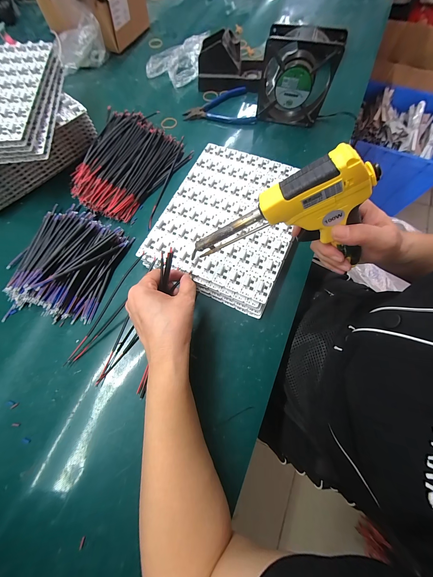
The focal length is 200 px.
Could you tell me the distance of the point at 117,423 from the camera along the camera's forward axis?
9.77 inches

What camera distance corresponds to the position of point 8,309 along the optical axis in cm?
29.8

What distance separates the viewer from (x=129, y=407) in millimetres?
255

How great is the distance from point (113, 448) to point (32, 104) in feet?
1.668

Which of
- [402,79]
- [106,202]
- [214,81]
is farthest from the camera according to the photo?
[402,79]

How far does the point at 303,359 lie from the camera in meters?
0.309

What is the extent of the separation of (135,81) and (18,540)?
84.3cm

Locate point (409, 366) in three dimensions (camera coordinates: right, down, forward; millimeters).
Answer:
(150, 61, 164)

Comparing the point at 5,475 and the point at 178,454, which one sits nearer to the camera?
the point at 178,454

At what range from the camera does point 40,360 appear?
0.896 ft

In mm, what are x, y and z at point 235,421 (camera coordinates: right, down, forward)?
(23, 166, 252)

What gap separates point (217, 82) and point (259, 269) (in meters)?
0.475

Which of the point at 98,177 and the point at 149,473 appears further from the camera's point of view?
the point at 98,177

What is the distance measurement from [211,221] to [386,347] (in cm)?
25.5

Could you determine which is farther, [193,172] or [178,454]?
[193,172]

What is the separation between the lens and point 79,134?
38.3 cm

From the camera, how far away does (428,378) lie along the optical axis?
0.150 metres

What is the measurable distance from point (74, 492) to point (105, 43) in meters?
0.913

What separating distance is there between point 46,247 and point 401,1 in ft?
8.178

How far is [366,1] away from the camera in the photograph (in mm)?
634

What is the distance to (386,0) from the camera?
64.8cm

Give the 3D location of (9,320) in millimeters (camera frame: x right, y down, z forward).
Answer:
(-311, 48, 293)

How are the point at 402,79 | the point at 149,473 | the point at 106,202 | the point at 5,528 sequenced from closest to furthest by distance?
the point at 149,473 < the point at 5,528 < the point at 106,202 < the point at 402,79
